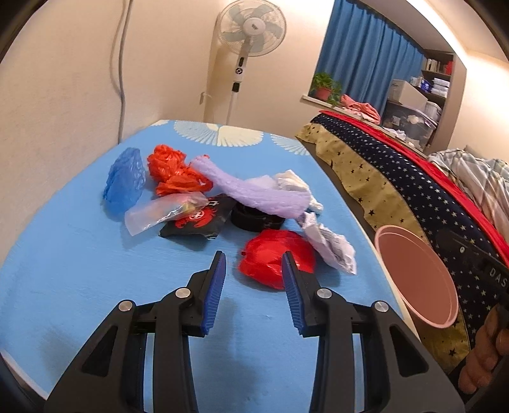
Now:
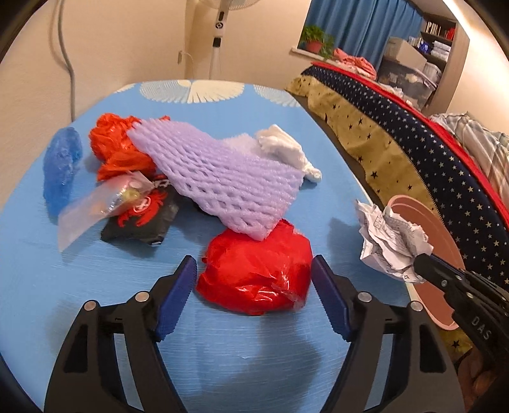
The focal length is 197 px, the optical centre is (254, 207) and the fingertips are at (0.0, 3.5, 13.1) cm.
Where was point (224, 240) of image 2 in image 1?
[259, 239]
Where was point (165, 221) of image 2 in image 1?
[217, 226]
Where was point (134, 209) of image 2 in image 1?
[190, 217]
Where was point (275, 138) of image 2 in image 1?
[290, 180]
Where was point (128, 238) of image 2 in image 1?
[186, 235]
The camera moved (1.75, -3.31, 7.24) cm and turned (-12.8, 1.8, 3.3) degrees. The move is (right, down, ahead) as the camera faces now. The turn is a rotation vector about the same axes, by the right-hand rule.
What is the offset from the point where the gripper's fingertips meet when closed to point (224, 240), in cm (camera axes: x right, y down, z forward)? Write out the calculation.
Same point in image 1: (259, 239)
Lens distortion: small
Without the rotation = (259, 239) rotated by (12.8, -1.8, -3.3) degrees = (253, 195)
Disparity in y = 195 - 240 = -45 px
Pixels from centre = 195 - 207 = -12 px
Depth = (focal length * move down - pixels from centre * move ahead) / disparity = (197 * (-3.31) - (-12) * 7.24) / (-45) = (-652.07 - (-86.88)) / (-45) = -565.19 / (-45) = 12.6 cm
Right of the camera = (x - centre x) * depth / focal length = (224 - 254) * 12.6 / 197 = -1.9 cm
Down from the camera = (y - centre y) * depth / focal length = (240 - 207) * 12.6 / 197 = 2.1 cm
Offset = (right, down, depth) - fingertips = (-1.9, 2.1, 12.6) - (0.0, 3.5, 13.1) = (-1.9, -1.4, -0.5) cm
Would the fingertips close on that exact spot? maybe
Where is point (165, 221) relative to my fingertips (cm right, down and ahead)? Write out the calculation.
Same point in image 1: (217, 226)
Lens distortion: too large to triangulate
Depth ≈ 12.7 cm
Right of the camera ≈ -6.3 cm
Down from the camera ≈ 1.0 cm
Offset = (right, down, depth) - fingertips = (-6.3, 1.0, 12.7) - (0.0, 3.5, 13.1) = (-6.3, -2.5, -0.4) cm
Would the fingertips close on that exact spot? no
